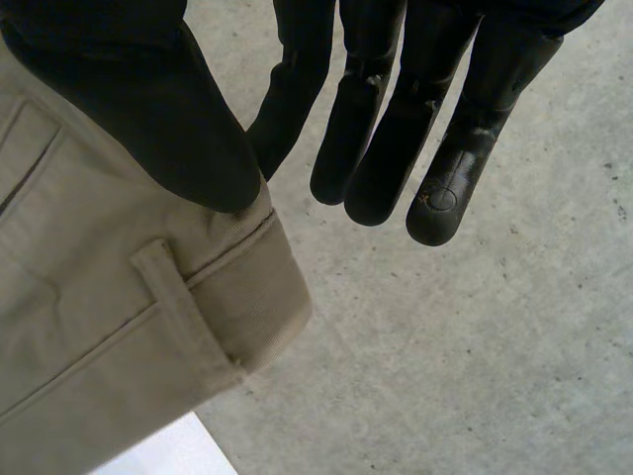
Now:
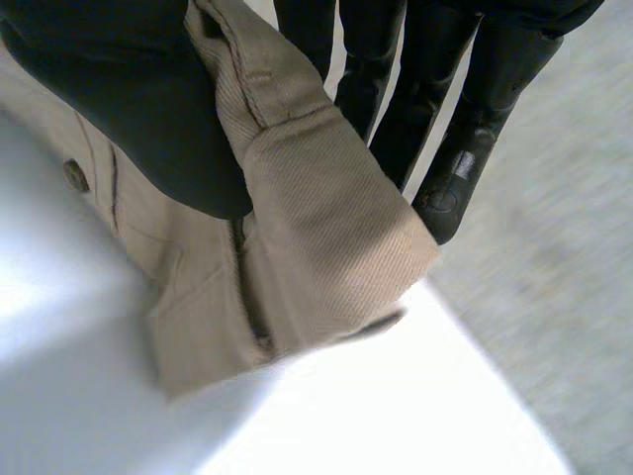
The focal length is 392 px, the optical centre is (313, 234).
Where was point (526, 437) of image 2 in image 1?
out of view
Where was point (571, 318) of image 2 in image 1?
[277, 415]
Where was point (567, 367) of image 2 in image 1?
[276, 453]
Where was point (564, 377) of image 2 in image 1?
[274, 461]
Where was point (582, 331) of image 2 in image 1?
[284, 424]
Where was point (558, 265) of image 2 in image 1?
[269, 376]
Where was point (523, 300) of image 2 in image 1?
[248, 402]
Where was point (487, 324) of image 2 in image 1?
[223, 422]
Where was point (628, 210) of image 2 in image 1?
[308, 338]
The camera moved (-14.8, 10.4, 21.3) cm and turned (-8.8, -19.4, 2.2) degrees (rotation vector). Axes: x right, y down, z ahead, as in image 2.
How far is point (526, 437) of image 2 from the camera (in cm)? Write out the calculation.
Match in image 1: out of view, so can't triangulate
Estimated depth ≈ 48.1 cm
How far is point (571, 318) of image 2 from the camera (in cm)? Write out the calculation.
Match in image 1: (277, 415)
Lens distortion: small
Without the rotation = (277, 415) rotated by (8.8, 19.4, -2.2) degrees = (416, 349)
Parallax in x = 416 − 571 = -155 px
Pixels from centre = 416 − 313 = 103 px
Depth = (focal length × move right − pixels from centre × move ahead) ÷ parallax = (392 × (-14.8) − 103 × 21.3) ÷ (-155) = (-5801.6 − 2193.9) ÷ (-155) = -7995.5 ÷ (-155) = 51.6 cm
